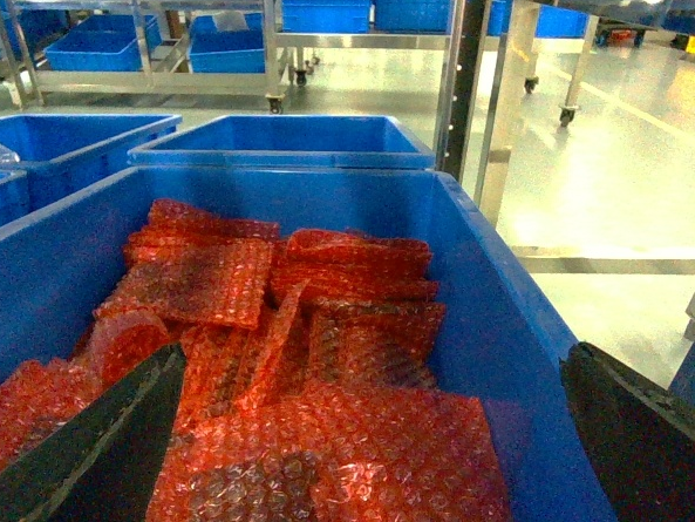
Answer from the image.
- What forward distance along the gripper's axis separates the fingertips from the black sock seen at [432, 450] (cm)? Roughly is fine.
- I don't see the black sock anywhere in the frame.
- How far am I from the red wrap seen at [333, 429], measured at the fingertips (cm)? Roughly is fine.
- 16 centimetres.
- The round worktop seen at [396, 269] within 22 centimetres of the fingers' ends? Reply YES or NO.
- There isn't a round worktop in this view.
